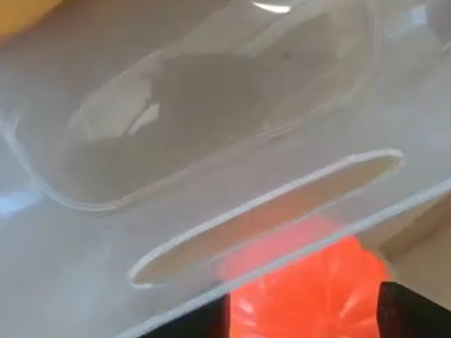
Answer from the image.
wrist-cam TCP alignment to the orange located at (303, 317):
0.1 in left, then 0.3 in down
